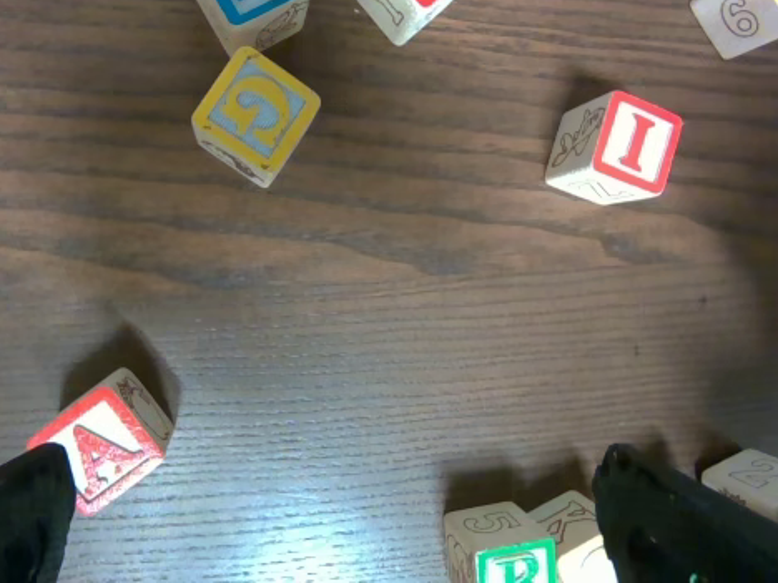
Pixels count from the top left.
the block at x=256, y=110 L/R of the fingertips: left
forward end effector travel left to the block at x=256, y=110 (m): 0.102
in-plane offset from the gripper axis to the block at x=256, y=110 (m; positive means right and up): (-0.022, 0.047)
